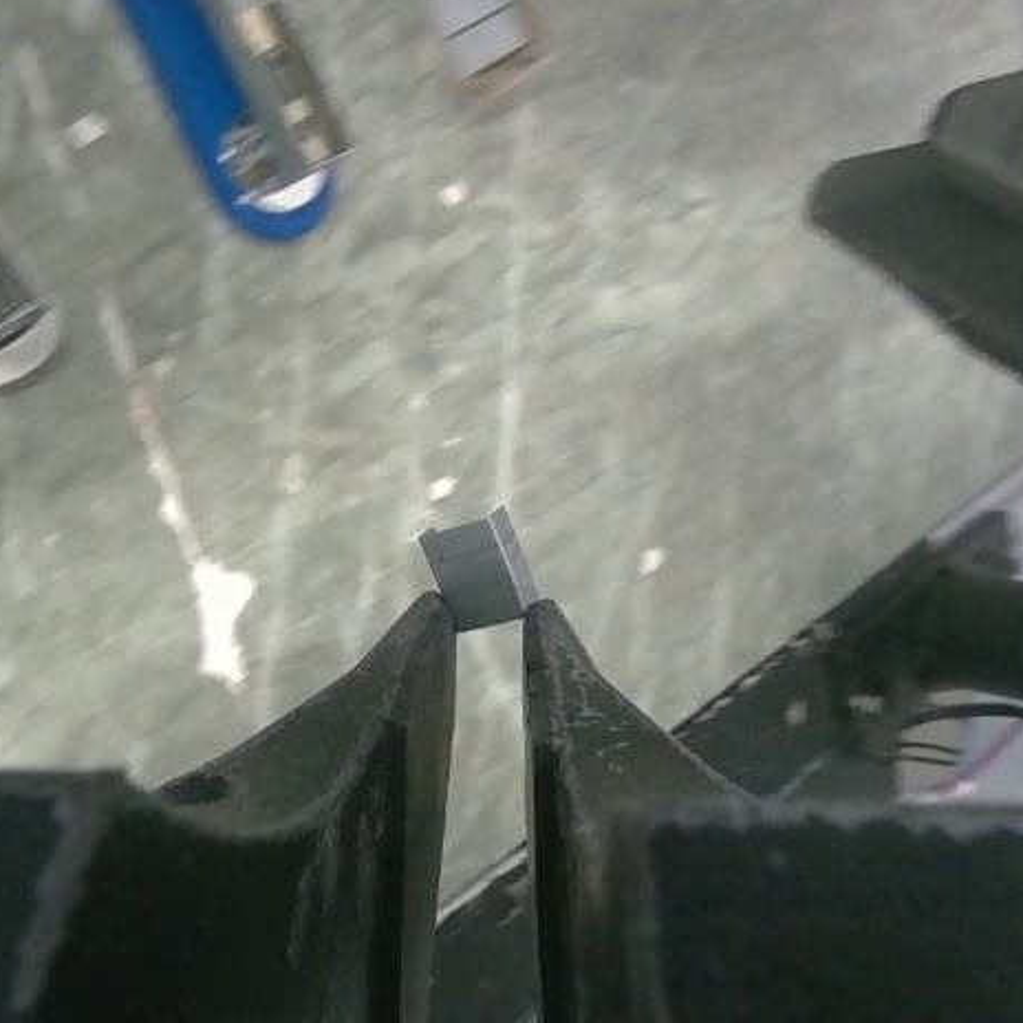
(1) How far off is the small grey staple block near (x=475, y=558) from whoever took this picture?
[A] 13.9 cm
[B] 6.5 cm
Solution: [A]
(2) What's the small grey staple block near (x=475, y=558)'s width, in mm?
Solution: 13 mm
